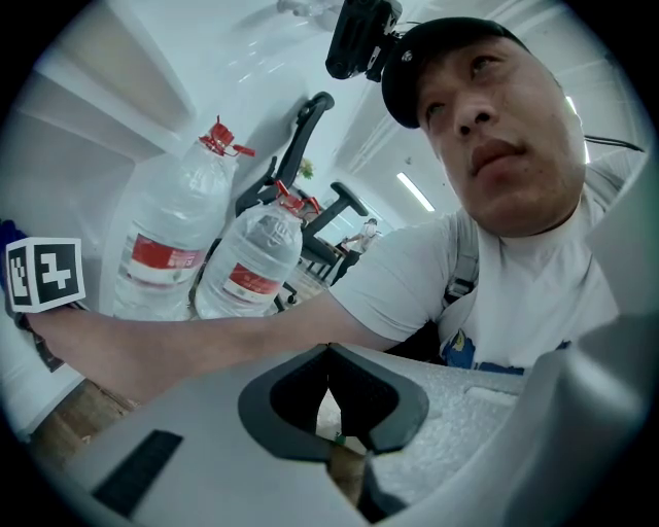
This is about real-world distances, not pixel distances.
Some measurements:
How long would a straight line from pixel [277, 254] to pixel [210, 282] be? They're about 241 millimeters apart.
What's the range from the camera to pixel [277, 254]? Pixel [277, 254] sits about 463 millimeters away.
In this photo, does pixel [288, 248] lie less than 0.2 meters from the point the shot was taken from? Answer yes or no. no
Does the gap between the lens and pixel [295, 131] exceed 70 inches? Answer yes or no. no
